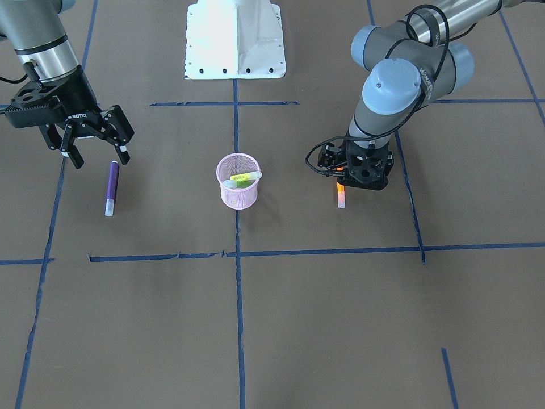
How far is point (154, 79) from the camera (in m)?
1.02
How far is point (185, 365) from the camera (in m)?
0.74
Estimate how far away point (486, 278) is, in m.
0.84
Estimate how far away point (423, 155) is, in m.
0.96
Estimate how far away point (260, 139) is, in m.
0.96
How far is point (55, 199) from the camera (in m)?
0.87
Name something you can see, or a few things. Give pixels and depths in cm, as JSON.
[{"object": "purple highlighter pen", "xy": [113, 180], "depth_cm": 88.1}, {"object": "yellow highlighter pen", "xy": [241, 176], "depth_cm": 84.1}, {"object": "pink mesh pen holder", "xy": [231, 165], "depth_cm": 85.7}]
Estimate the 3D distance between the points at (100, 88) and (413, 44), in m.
0.75
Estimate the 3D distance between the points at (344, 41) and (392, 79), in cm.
60.6
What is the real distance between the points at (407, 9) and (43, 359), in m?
1.28
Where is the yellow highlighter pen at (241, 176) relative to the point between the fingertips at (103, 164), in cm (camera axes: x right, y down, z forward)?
24.2, 1.2, 13.1
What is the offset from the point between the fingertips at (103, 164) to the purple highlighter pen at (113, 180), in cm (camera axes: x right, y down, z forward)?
-4.9, 1.8, 17.1
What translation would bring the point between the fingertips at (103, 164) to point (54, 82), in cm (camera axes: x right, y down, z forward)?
-1.4, -10.3, -14.1
